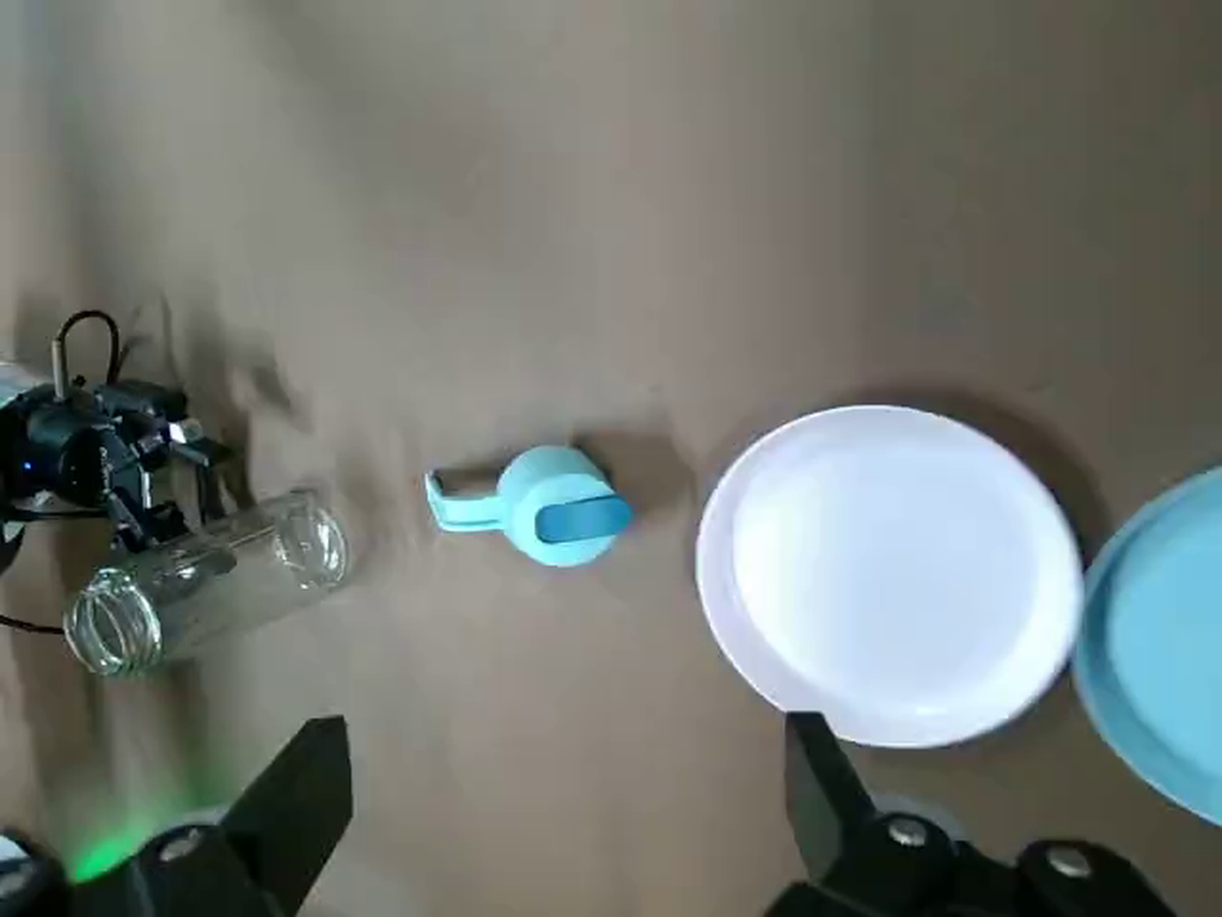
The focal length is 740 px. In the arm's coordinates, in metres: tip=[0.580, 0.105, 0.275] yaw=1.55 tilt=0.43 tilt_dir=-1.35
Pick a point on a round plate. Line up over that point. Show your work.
Round plate: pixel (888, 568)
Spot straight below the gripper: (802, 465)
Offset right in the picture ≈ 0.046 m
Offset up in the picture ≈ -0.052 m
Picture right, in the arm's axes = (cos(yaw), sin(yaw)) = (cos(1.55), sin(1.55)) = (0.021, 1.000)
Picture up, in the arm's axes = (-sin(yaw), cos(yaw)) = (-1.000, 0.021)
Move = offset right × picture right + offset up × picture up = 0.046 × (0.021, 1.000) + (-0.052) × (-1.000, 0.021) = (0.053, 0.045) m
New position = tip + move = (0.580, 0.105) + (0.053, 0.045) = (0.633, 0.150) m
Distance to move = √(0.053² + 0.045²) = 0.070 m
Lined up before the move (within 0.02 m)? 0.070 ≥ 0.02, so no
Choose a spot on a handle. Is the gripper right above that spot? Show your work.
Handle: pixel (461, 514)
Spot straight below the gripper: (802, 465)
Offset right in the picture ≈ -0.182 m
Offset up in the picture ≈ -0.035 m
Picture right, in the arm's axes = (cos(yaw), sin(yaw)) = (cos(1.55), sin(1.55)) = (0.021, 1.000)
Picture up, in the arm's axes = (-sin(yaw), cos(yaw)) = (-1.000, 0.021)
Move = offset right × picture right + offset up × picture up = -0.182 × (0.021, 1.000) + (-0.035) × (-1.000, 0.021) = (0.031, -0.183) m
New position = tip + move = (0.580, 0.105) + (0.031, -0.183) = (0.611, -0.078) m
Distance to move = √(0.031² + (-0.183)²) = 0.186 m
Lined up (within 0.02 m)? 0.186 ≥ 0.02, so no
